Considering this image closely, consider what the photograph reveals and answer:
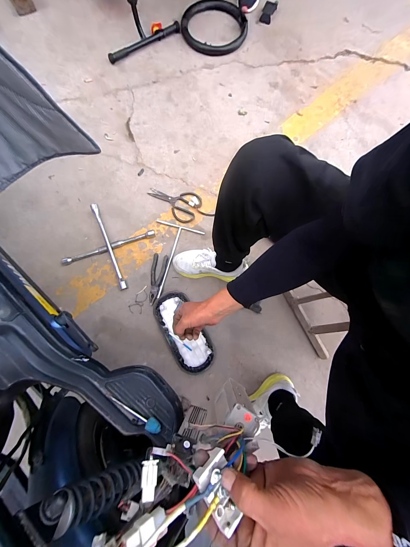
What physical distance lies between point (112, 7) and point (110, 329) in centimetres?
147.0

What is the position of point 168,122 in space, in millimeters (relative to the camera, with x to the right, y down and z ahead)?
(-159, -665, 942)

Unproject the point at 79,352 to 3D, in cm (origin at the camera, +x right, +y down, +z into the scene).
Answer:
(-25.9, 16.3, 44.3)

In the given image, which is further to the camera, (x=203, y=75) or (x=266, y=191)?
(x=203, y=75)

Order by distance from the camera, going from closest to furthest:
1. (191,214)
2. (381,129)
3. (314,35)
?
(191,214), (381,129), (314,35)

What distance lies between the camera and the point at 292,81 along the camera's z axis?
0.991m

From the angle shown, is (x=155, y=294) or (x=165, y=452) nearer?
(x=165, y=452)

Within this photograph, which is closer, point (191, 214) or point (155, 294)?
point (155, 294)

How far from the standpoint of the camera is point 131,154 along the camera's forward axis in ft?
2.945

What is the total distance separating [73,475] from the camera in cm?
35.0

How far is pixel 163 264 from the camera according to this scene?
803 mm

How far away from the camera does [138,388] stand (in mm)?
429

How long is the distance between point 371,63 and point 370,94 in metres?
0.183

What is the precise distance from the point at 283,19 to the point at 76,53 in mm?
998

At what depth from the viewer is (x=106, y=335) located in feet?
2.480

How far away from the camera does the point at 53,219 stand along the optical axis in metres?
0.835

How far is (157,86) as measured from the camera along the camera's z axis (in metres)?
0.963

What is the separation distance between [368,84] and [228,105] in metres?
0.650

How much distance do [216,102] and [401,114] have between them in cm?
83.4

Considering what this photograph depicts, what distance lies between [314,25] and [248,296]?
1.479 meters

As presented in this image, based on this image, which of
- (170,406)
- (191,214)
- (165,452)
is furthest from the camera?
(191,214)

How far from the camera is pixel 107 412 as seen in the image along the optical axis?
0.407 meters

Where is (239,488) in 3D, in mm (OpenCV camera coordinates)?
(31, 188, 187)
